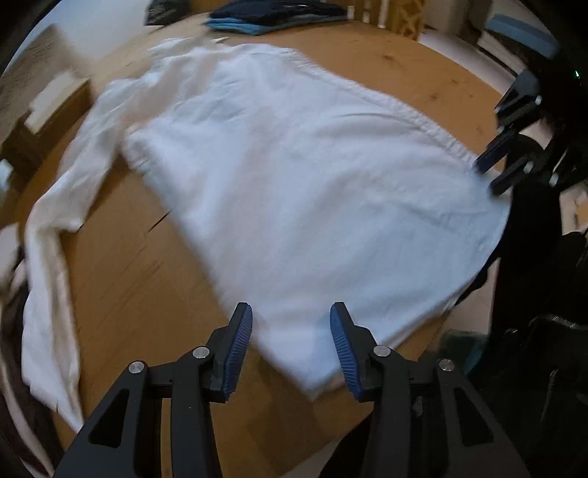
Compute the norm of the vector from the surface at <419, 163> to the surface at <226, 304>.
1: 16.8cm
2: 174.8cm
3: 36.7cm
4: 80.1cm
Answer:
1
The surface at <283, 166> and the surface at <379, 85>: which of them is farther from the lens?
1: the surface at <379, 85>
2: the surface at <283, 166>
Answer:
1
what depth is the surface at <226, 304> at
1: 7.9cm
2: 12.1cm
3: 28.4cm
4: 18.6cm
Answer:
2
